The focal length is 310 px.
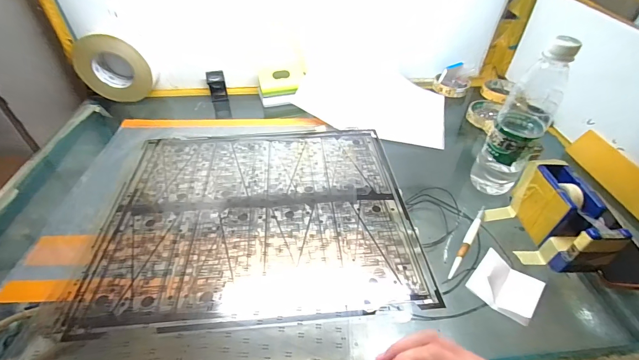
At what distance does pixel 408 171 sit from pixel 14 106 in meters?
1.034

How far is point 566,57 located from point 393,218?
0.283m

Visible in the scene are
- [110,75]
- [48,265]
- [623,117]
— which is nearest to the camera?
[48,265]

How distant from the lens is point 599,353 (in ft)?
1.077

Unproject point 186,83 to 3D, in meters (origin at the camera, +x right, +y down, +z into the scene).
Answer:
(-0.320, -0.231, 0.745)

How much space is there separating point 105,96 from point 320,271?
2.076 ft

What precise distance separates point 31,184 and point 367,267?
22.50 inches

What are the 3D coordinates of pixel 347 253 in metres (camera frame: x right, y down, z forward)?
(0.036, 0.095, 0.404)

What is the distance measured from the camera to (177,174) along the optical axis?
1.689 ft

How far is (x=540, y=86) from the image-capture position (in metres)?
0.397

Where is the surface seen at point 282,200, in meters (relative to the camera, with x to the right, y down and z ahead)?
(-0.056, 0.032, 0.474)

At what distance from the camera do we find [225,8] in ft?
2.610

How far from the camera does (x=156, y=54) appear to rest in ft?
2.248

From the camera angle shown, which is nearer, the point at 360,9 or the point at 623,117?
the point at 623,117

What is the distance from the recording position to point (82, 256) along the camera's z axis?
0.397 meters

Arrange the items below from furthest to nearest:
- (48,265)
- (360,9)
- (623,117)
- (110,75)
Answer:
(360,9), (110,75), (623,117), (48,265)

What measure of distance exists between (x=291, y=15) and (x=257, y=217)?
605 millimetres

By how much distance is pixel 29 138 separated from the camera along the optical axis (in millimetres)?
857

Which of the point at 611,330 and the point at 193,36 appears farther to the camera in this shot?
the point at 193,36

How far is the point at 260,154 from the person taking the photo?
560 millimetres

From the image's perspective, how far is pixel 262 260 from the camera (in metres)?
0.397

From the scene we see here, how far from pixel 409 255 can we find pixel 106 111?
0.729 metres
